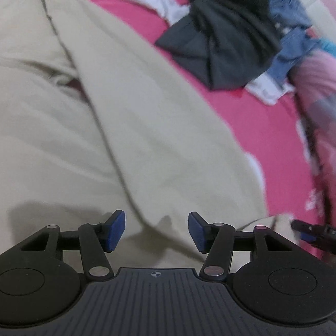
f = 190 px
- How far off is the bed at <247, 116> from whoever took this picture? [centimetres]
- 33.8 centimetres
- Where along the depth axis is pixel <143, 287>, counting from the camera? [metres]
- 0.053 metres
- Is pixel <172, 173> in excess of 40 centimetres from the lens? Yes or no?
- no
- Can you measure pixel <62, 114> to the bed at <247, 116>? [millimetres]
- 308 millimetres
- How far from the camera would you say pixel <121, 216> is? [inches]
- 5.0 inches
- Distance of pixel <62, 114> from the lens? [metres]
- 0.175 metres
